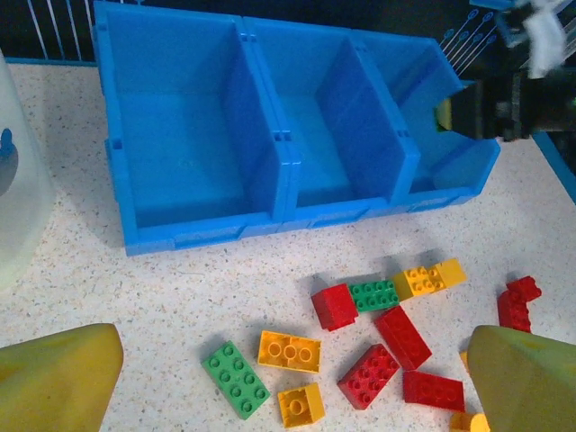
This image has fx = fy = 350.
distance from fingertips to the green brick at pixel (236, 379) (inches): 10.2
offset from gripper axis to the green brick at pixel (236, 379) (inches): 2.0 to the left; 8.1 down
